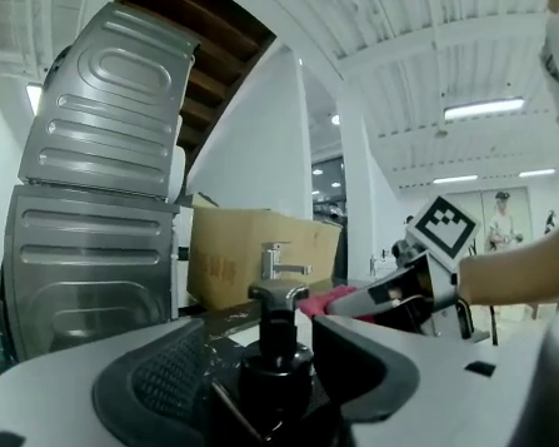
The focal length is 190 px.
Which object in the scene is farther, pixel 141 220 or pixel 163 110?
pixel 163 110

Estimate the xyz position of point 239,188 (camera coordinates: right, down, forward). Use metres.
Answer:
(-0.343, -0.306, 1.592)

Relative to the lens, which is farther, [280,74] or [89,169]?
[280,74]

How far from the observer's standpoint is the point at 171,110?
1.909ft

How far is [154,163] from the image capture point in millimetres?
534

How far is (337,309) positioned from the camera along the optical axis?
0.668 feet

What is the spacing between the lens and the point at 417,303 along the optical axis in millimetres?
179

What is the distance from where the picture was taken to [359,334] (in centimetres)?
6.3

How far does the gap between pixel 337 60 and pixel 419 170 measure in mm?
4163

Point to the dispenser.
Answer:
[275, 377]

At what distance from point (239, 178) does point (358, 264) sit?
53.89 inches

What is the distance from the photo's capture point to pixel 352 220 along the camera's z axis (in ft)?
6.01

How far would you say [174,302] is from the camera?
0.57 meters

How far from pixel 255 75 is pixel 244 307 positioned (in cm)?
200.2

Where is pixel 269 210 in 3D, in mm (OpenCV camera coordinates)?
(-32, -41, 606)

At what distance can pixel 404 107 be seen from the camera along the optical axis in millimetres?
2322

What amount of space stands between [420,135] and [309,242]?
3.73 meters

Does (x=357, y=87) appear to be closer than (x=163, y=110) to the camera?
No
